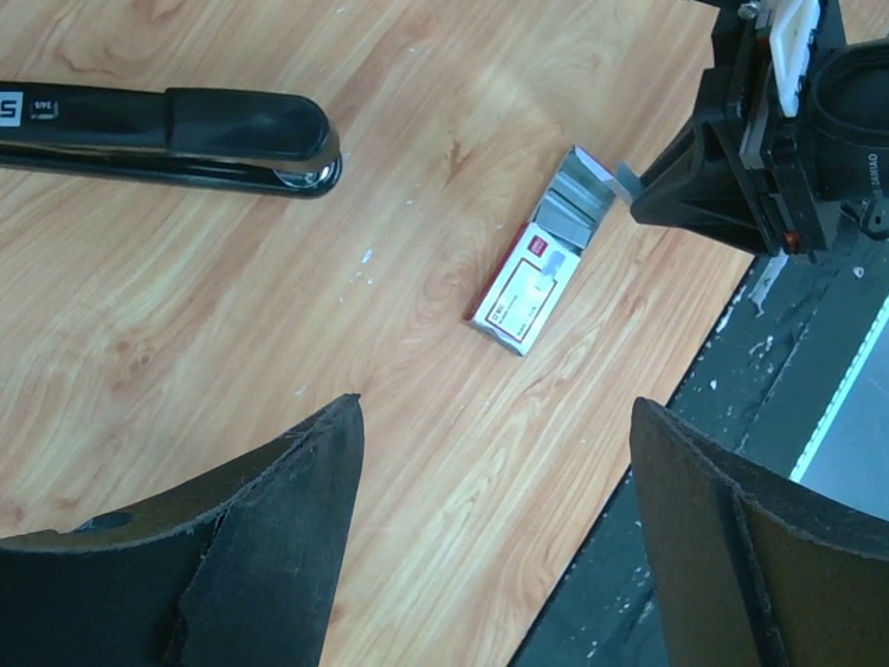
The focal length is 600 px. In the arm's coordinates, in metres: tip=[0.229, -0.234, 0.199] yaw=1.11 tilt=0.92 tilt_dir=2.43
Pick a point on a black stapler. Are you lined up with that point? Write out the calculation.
Black stapler: at (206, 138)
Where the gripper would land if it went straight down: (385, 363)
Error right in the picture ≈ -0.082 m
Error up in the picture ≈ 0.094 m
Picture right, in the arm's axes = (cos(yaw), sin(yaw)) = (cos(1.11), sin(1.11)) = (0.445, 0.896)
Picture up, in the arm's axes = (-sin(yaw), cos(yaw)) = (-0.896, 0.445)
Move = error right · picture right + error up · picture up = -0.082 · (0.445, 0.896) + 0.094 · (-0.896, 0.445) = (-0.121, -0.032) m
New position = tip + move = (0.229, -0.234) + (-0.121, -0.032) = (0.108, -0.266) m
Distance to move = √((-0.121)² + (-0.032)²) = 0.125 m
Lined up (within 0.02 m)? 0.125 ≥ 0.02, so no
